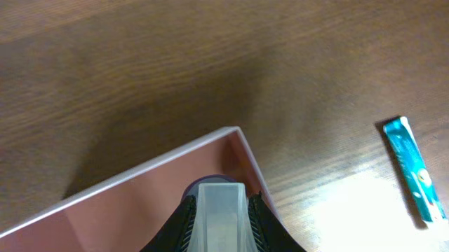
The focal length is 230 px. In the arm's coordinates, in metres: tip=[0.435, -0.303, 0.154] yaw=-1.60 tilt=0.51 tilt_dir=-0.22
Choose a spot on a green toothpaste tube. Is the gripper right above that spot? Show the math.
Green toothpaste tube: at (396, 129)
Where the gripper would land: (208, 162)
Offset right in the picture: about 0.222 m
Offset up in the picture: about 0.040 m
Picture right, in the arm's axes = (cos(yaw), sin(yaw)) = (cos(-1.60), sin(-1.60)) = (-0.029, -1.000)
Picture up, in the arm's axes = (-sin(yaw), cos(yaw)) = (1.000, -0.029)
Move = offset right * picture right + offset up * picture up = 0.222 * (-0.029, -1.000) + 0.040 * (1.000, -0.029) = (0.034, -0.223) m
New position = tip + move = (0.435, -0.303) + (0.034, -0.223) = (0.469, -0.526) m
Distance to move = sqrt(0.034^2 + (-0.223)^2) = 0.226 m
Lined up (within 0.02 m)? 0.226 >= 0.02, so no
